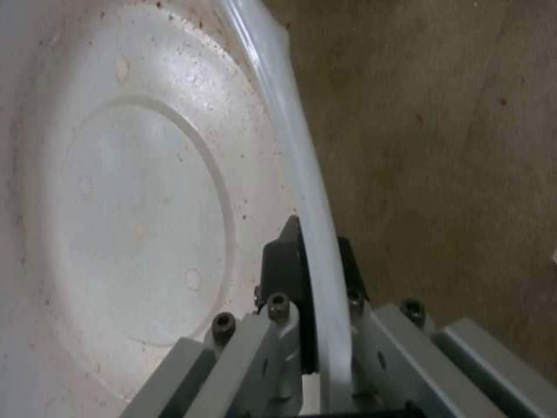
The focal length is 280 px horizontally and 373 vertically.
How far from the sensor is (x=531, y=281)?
64.0cm

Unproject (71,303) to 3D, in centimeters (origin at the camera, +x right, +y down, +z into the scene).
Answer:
(-14.3, 4.7, 19.7)

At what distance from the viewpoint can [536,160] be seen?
0.593 metres

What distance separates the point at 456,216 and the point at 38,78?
730 mm

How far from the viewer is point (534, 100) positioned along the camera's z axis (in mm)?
577

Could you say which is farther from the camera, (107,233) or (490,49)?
(490,49)

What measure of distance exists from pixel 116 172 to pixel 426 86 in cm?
64.8

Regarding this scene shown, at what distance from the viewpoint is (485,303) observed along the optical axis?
0.674 meters

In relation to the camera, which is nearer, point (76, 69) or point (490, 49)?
point (76, 69)

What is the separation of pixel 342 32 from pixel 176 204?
61.4 centimetres

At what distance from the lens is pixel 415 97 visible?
2.095 ft

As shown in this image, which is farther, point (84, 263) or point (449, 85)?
point (449, 85)

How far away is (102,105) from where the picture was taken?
17.6 cm

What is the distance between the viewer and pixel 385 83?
2.156 feet

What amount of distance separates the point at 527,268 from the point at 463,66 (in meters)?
0.366

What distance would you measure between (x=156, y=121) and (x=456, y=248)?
27.50 inches

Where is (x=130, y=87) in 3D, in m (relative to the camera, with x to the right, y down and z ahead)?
(-0.088, -0.056, 0.170)

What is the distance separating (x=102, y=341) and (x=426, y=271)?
0.696 meters

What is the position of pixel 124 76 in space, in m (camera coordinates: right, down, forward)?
(-0.091, -0.061, 0.169)

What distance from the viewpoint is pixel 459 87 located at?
60.5cm

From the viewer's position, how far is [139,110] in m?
0.172
